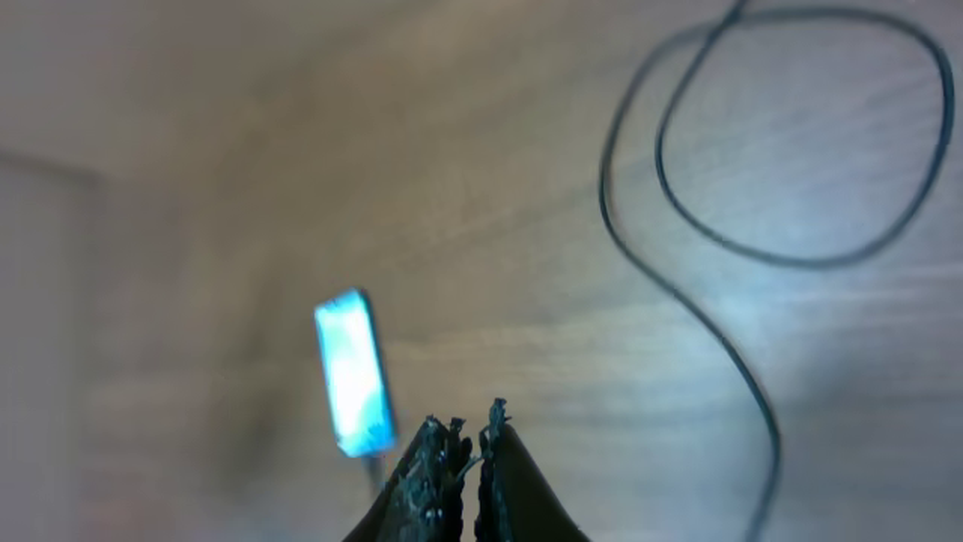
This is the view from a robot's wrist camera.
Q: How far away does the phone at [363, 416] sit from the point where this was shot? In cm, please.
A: 50.0 cm
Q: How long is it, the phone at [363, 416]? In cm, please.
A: 17.0 cm
